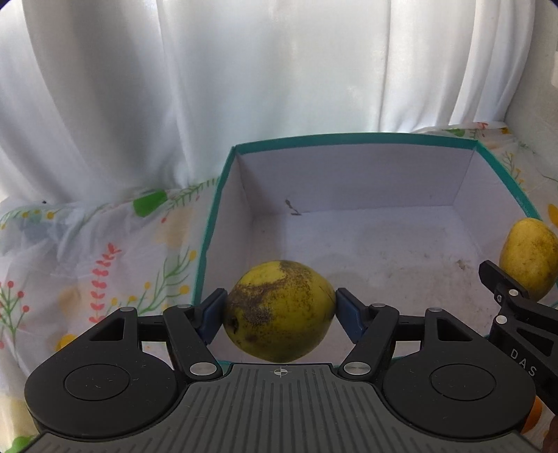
Tell me how wide the speckled yellow-green fruit is. Answer in millimeters.
Answer:
52 millimeters
Check which of the speckled yellow-green fruit and the teal-rimmed box is farther from the camera.
Answer:
The teal-rimmed box
Measure the straight-line distance from the speckled yellow-green fruit at column 279, row 312 to the teal-rimmed box at column 349, row 141. Answer in millimeters.
Answer:
199 millimeters
